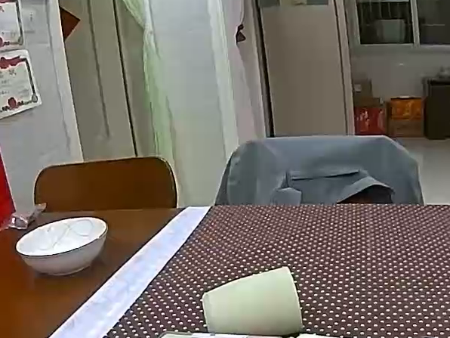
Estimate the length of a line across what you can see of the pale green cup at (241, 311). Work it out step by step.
True span ≈ 10.6 cm
Opposite edges: (204, 320), (298, 299)
Apparent span = √((298 - 204)² + (320 - 299)²) = 96 px
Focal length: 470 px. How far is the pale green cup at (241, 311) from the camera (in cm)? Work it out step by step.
Depth = focal length · true span / apparent span = 470 · 10.6 / 96 = 51.9 cm
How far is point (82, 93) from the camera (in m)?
2.442
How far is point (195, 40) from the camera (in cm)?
239.6
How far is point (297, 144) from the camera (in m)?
1.172
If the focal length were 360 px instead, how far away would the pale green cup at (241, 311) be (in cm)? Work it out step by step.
Depth = focal length · true span / apparent span = 360 · 10.6 / 96 = 39.8 cm
